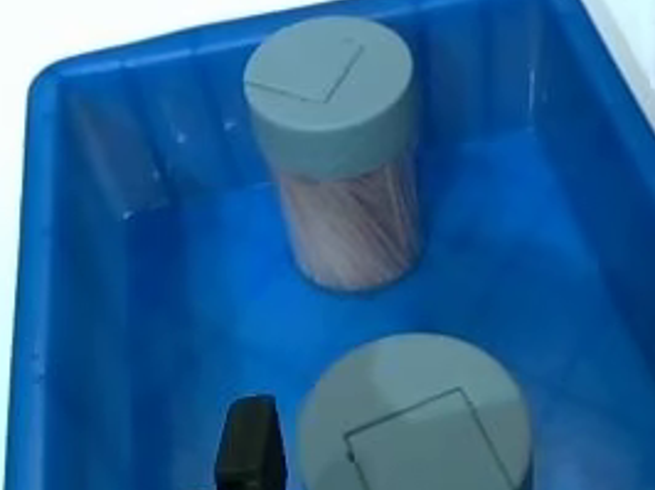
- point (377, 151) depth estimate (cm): 26.9
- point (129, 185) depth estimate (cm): 34.0
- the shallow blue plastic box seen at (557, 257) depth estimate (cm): 31.9
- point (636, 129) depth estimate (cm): 26.4
